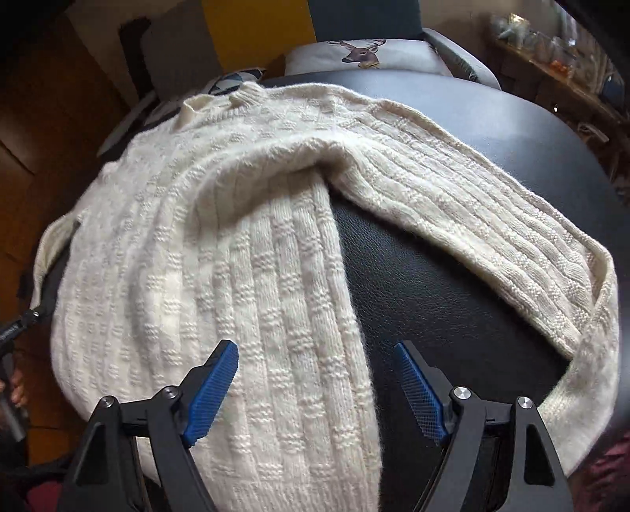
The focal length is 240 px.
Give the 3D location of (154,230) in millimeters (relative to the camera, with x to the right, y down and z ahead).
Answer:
(-141, -41, 177)

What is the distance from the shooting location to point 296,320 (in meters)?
0.133

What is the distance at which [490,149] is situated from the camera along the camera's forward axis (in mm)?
175

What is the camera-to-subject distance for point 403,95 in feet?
0.762

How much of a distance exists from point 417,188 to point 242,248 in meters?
0.131

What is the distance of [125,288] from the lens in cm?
17.0

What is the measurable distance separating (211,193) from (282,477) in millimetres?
199

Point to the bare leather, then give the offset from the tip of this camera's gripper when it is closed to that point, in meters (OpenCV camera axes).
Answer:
(433, 295), offset (0.071, -0.025, 0.006)

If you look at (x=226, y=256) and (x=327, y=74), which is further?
(x=327, y=74)

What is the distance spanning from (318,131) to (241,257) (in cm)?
14.1

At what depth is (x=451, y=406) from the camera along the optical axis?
6.5 centimetres

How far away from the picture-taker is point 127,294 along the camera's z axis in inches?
6.56

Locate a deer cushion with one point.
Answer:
[362, 51]

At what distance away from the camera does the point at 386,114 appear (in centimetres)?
19.9

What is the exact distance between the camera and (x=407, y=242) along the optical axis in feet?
0.491

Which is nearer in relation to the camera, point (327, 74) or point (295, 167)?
point (295, 167)

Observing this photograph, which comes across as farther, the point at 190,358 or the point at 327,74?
the point at 327,74

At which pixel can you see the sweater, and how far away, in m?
(196,236), 0.173 m

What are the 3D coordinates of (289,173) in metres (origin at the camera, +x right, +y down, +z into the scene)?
(-0.018, -0.078, 0.171)

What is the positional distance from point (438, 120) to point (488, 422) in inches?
11.02
